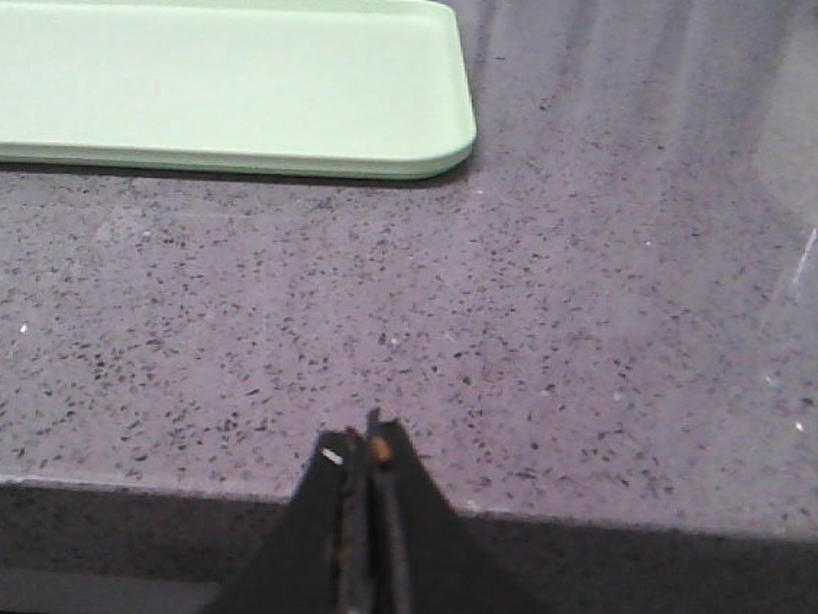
Compute the distance between the fingertips and the tray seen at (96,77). -> 13.7 inches
